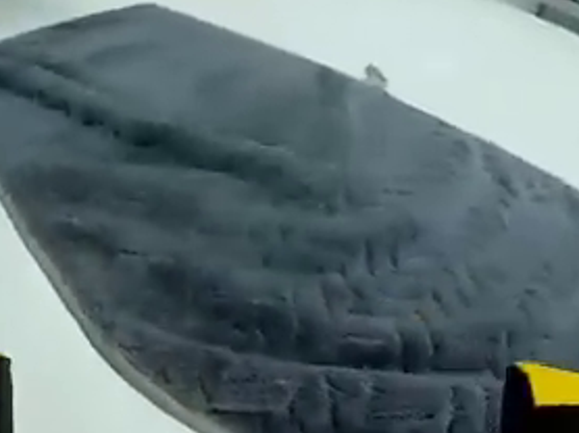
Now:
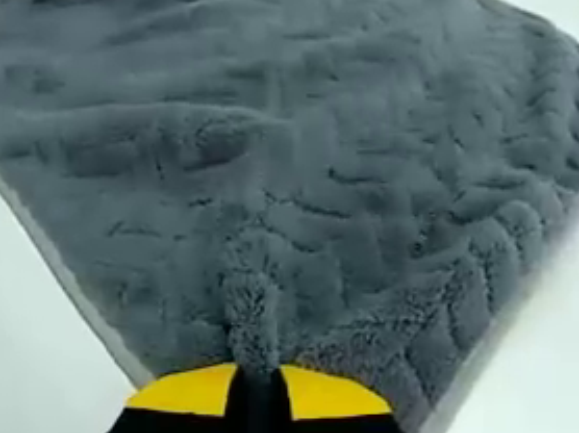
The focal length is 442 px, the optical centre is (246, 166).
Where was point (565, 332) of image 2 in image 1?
out of view
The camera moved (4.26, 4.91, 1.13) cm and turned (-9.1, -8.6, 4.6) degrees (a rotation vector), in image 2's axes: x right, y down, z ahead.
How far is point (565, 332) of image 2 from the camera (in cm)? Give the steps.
In image 1: out of view, so can't triangulate
Depth: about 11.3 cm
